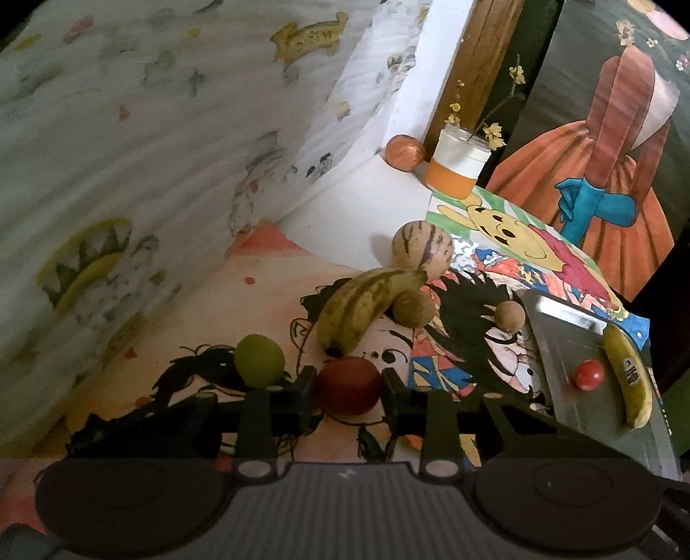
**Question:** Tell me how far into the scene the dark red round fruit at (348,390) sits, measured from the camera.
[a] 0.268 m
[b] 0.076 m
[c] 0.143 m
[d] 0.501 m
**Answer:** [c]

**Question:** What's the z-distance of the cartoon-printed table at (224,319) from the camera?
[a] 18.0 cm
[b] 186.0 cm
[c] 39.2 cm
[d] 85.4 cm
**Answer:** [a]

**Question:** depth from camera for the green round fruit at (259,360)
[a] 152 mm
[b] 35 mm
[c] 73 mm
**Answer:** [a]

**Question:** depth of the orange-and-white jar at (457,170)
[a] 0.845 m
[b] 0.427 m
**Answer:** [b]

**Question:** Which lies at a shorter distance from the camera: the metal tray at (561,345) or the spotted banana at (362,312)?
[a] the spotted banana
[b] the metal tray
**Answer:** [a]

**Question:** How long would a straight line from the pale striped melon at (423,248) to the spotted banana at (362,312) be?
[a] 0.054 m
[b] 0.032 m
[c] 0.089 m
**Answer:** [c]

